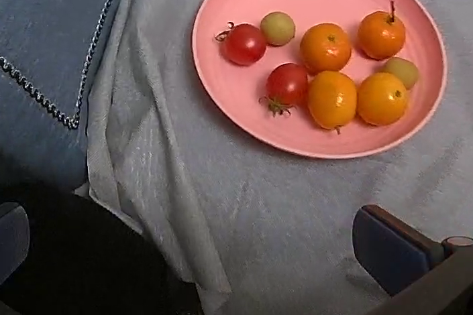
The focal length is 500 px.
<question>How far does the dark red tomato at [242, 43] sit from the orange fruit at [325, 43]? (in millimeters) No need to be exact.</question>
<answer>About 62 millimeters.</answer>
<question>Not the length, the width: how wide is the dark red tomato at [242, 43]? (in millimeters) No need to be exact.</question>
<answer>About 34 millimeters.</answer>
<question>Report the depth value at the orange fruit at [325, 43]. (in millimeters) No need to be exact.</question>
<answer>About 356 millimeters.</answer>
<question>What's the range from the camera to the yellow-green fruit at [402, 68]? (in millimeters) No need to be exact.</question>
<answer>About 354 millimeters.</answer>
